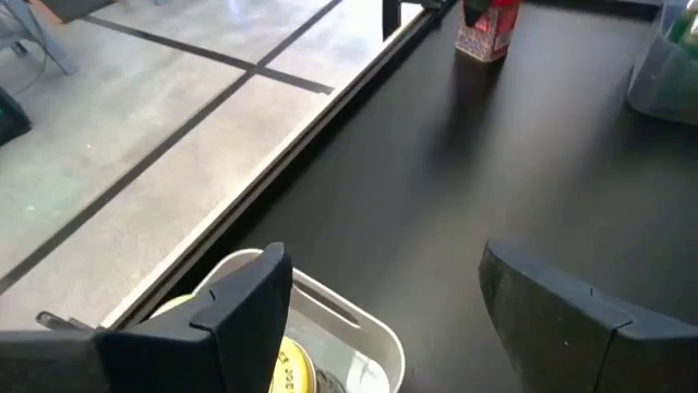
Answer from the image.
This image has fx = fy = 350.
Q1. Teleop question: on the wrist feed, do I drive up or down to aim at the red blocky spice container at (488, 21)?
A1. Up

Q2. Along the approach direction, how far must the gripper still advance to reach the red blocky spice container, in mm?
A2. 399 millimetres

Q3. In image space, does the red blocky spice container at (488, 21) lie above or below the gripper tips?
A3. Above

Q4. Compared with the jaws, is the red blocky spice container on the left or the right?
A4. Right

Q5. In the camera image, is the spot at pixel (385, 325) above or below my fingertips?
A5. Below

